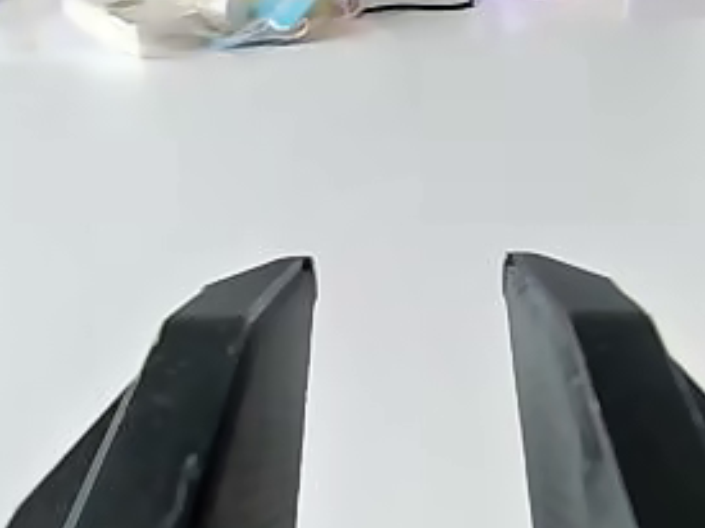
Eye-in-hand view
I need to know which of the spot at pixel (219, 470) and the spot at pixel (237, 283) is farther from the camera.
the spot at pixel (237, 283)
Distance of the spot at pixel (580, 337) from the lens? [centimetres]
roughly 7.1 centimetres
Which has the larger distance to the camera, the spot at pixel (29, 408) or the spot at pixel (526, 121)?
the spot at pixel (526, 121)
How far back from the lens is the spot at pixel (621, 324)? [centimetres]
roughly 7.2 centimetres
Between the spot at pixel (526, 121) and the spot at pixel (219, 470), how far is it? [centimetres]
roughly 35.7 centimetres
Calculate the distance from the spot at pixel (29, 408) to the spot at pixel (580, 337). [centimetres]
roughly 19.3 centimetres
